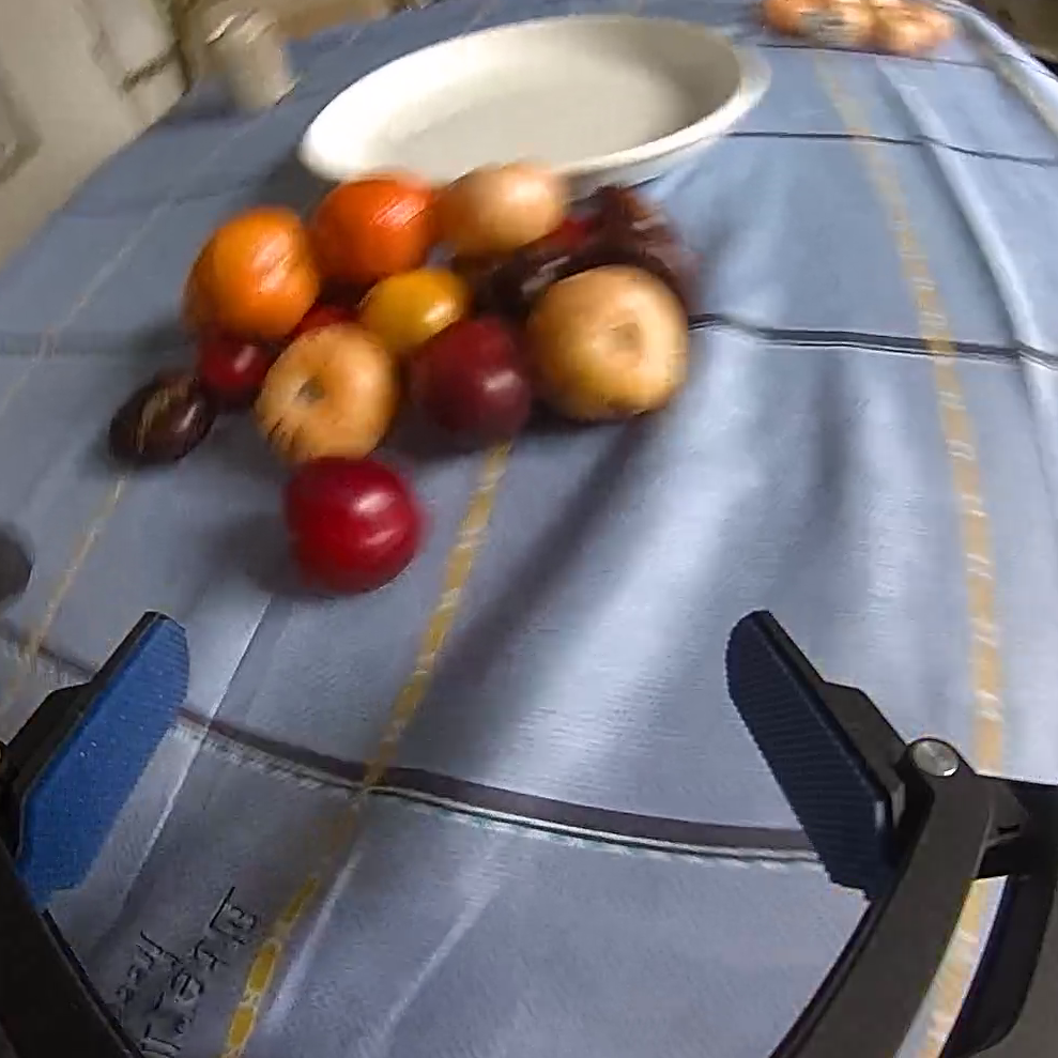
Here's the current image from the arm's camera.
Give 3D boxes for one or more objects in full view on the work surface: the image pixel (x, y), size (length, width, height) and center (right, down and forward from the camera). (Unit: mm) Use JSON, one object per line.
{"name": "yellow apple", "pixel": [610, 341], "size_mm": [50, 36, 37], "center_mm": [28, -55, 207]}

